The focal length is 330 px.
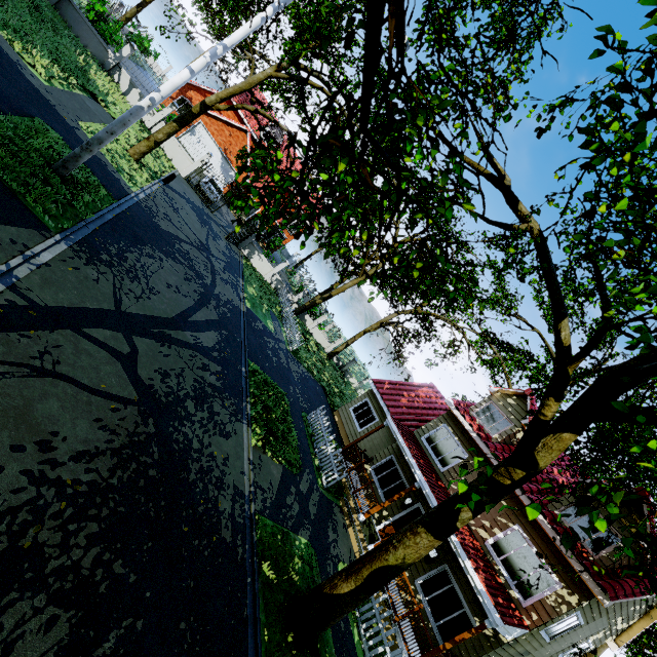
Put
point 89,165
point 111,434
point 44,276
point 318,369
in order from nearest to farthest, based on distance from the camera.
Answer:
point 111,434 < point 44,276 < point 89,165 < point 318,369

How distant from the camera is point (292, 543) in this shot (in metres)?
8.88

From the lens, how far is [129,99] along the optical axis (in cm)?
2047

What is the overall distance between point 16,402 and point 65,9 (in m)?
24.9

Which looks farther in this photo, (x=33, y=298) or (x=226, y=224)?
(x=226, y=224)

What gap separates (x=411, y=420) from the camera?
18656 mm

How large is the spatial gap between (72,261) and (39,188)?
2.09 metres

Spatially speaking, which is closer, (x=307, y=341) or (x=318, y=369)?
(x=318, y=369)

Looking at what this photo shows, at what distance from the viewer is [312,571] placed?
8.88m

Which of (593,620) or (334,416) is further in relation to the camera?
(334,416)

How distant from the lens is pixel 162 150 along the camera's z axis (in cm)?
2156

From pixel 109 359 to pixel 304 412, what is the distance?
10704 mm

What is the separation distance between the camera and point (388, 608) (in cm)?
1069

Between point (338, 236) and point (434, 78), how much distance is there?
413cm

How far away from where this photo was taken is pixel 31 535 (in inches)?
159

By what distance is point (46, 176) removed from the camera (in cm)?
850

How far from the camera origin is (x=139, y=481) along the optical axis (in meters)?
5.83

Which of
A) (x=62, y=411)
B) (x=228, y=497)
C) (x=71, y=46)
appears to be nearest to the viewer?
(x=62, y=411)

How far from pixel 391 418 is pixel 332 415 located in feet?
19.8

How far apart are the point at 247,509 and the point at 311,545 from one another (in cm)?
281

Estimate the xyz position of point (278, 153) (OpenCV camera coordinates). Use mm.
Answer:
(-628, -2206, 4141)

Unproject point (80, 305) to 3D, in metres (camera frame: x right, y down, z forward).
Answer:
(-5.32, -0.50, 7.05)

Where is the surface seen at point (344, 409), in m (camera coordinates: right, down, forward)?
(1.04, 5.26, 21.44)
